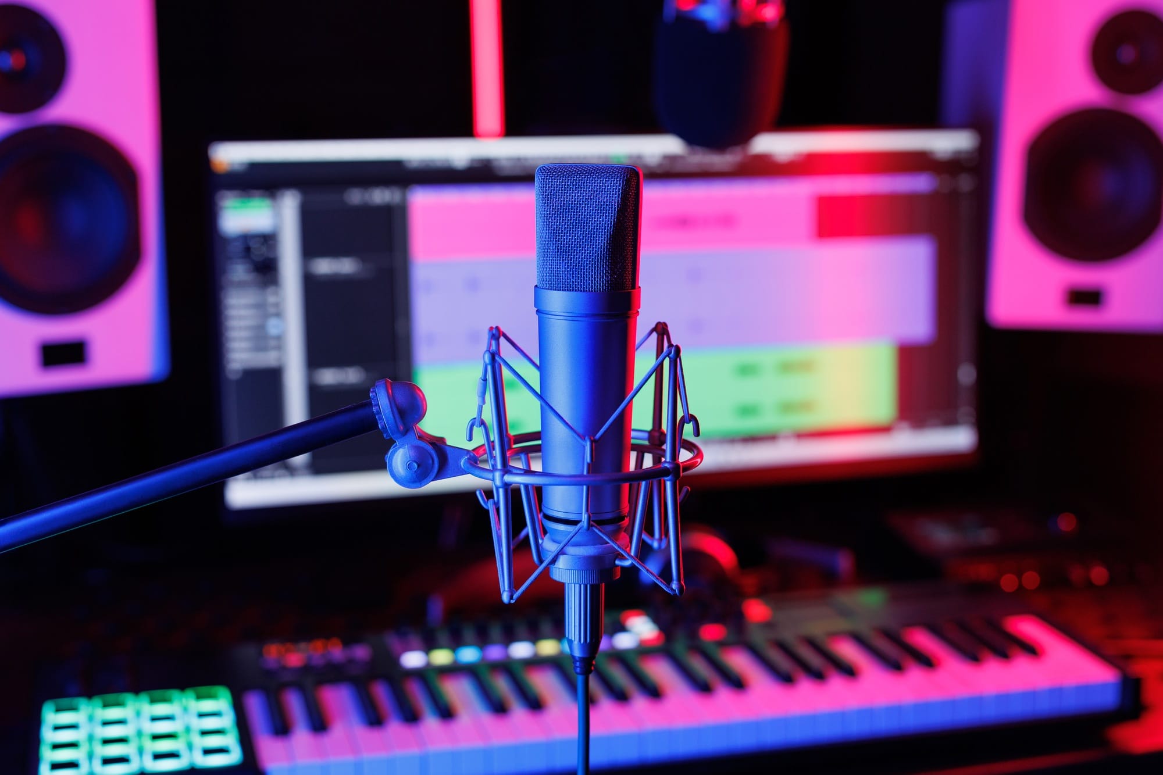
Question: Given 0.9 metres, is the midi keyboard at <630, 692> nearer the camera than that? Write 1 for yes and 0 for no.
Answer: 0

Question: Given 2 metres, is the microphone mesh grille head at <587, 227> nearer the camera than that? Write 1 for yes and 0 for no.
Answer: 1

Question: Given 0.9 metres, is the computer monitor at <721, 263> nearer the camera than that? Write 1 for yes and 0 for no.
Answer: 0

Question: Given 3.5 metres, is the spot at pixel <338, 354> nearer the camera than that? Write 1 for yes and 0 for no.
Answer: 1

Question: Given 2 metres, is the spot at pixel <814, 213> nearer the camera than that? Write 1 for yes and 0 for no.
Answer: 1

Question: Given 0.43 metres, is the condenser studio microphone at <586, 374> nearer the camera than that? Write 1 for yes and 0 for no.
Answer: 0

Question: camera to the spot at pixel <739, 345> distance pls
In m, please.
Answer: 1.61

